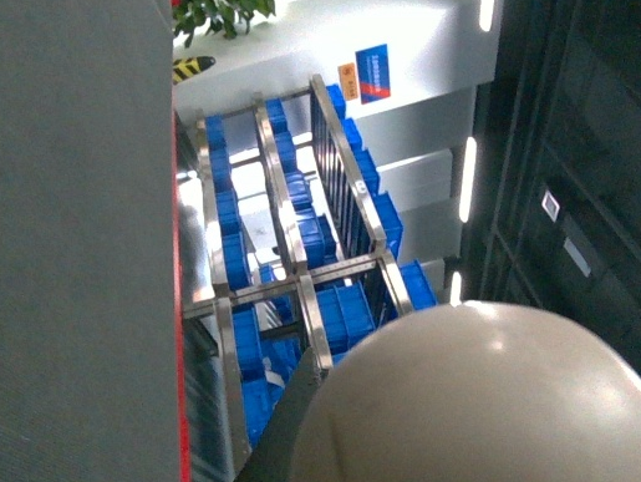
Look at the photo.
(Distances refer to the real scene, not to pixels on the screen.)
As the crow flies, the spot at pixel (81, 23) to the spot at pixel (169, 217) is 31 cm.
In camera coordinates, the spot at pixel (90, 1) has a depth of 70 cm.
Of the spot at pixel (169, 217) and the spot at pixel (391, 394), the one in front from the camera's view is the spot at pixel (391, 394).
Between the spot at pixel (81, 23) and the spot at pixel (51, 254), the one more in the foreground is the spot at pixel (51, 254).
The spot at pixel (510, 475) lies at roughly 7 cm from the camera.
